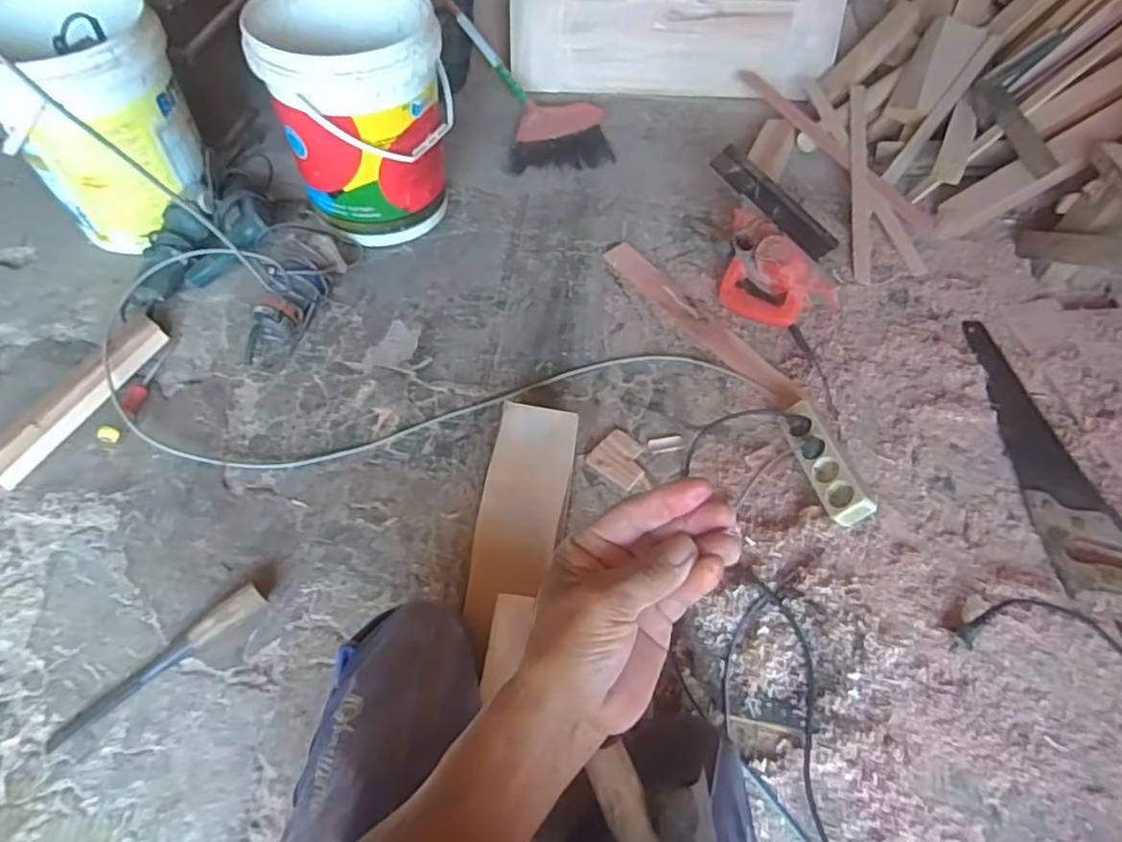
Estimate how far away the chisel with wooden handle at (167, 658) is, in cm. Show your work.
Opposite edges: (46, 743), (264, 596)
Actual size ≈ 32.7 cm
Size in pixels = √((264 − 46)² + (743 − 596)²) = 263 px
Focal length ≈ 630 px
Distance from the camera = focal length × actual size ÷ size in pixels = 630 × 32.7 ÷ 263 = 78.3 cm
